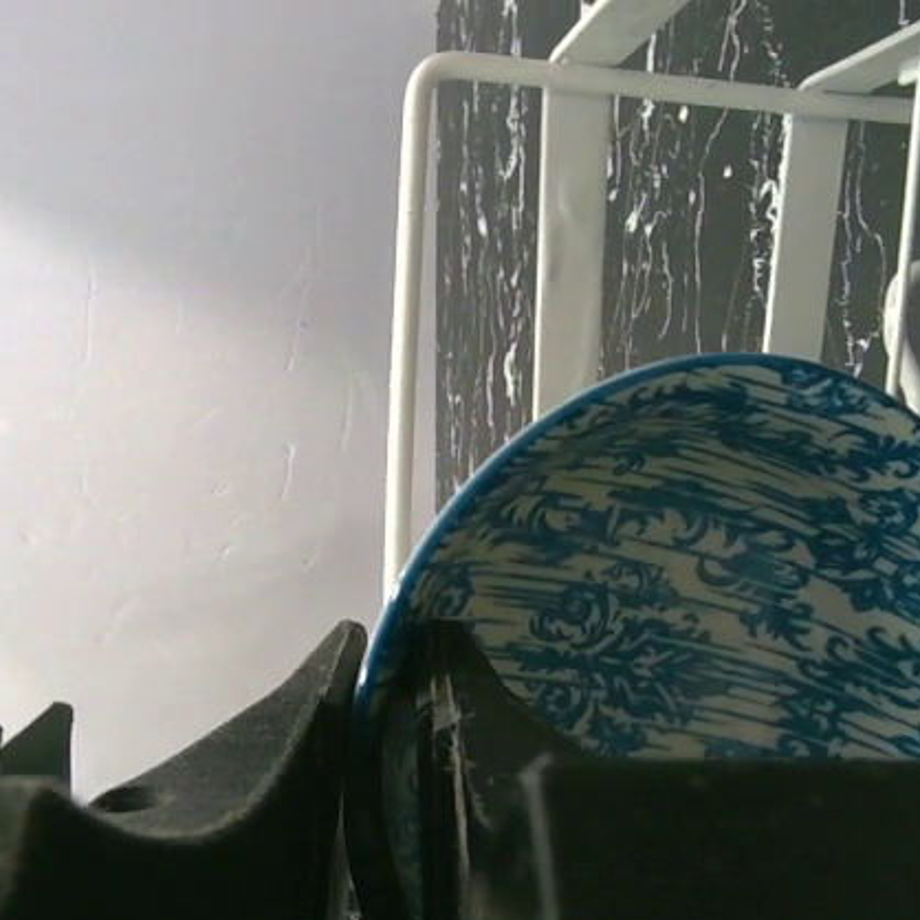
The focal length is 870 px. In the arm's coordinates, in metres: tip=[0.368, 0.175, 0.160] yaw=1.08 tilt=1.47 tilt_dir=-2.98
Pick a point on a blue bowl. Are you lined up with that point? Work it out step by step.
Blue bowl: at (731, 560)
Going straight down, the gripper lands at: (871, 625)
Error right in the picture ≈ -0.007 m
Error up in the picture ≈ 0.012 m
Picture right, in the arm's axes = (cos(yaw), sin(yaw)) = (cos(1.08), sin(1.08)) = (0.471, 0.882)
Picture up, in the arm's axes = (-sin(yaw), cos(yaw)) = (-0.882, 0.471)
Move = error right × picture right + error up × picture up = -0.007 × (0.471, 0.882) + 0.012 × (-0.882, 0.471) = (-0.014, -0.001) m
Target = tip + move = (0.368, 0.175) + (-0.014, -0.001) = (0.354, 0.174) m
Distance to move = √((-0.014)² + (-0.001)²) = 0.014 m
Lined up (within 0.02 m)? 0.014 < 0.02, so yes
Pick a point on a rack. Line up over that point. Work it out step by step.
Rack: at (579, 78)
Going straight down, the gripper lands at: (871, 625)
Error right in the picture ≈ -0.008 m
Error up in the picture ≈ 0.106 m
Picture right, in the arm's axes = (cos(yaw), sin(yaw)) = (cos(1.08), sin(1.08)) = (0.471, 0.882)
Picture up, in the arm's axes = (-sin(yaw), cos(yaw)) = (-0.882, 0.471)
Move = error right × picture right + error up × picture up = -0.008 × (0.471, 0.882) + 0.106 × (-0.882, 0.471) = (-0.097, 0.043) m
Target = tip + move = (0.368, 0.175) + (-0.097, 0.043) = (0.271, 0.218) m
Distance to move = √((-0.097)² + 0.043²) = 0.106 m
Lined up already (within 0.02 m)? 0.106 ≥ 0.02, so no
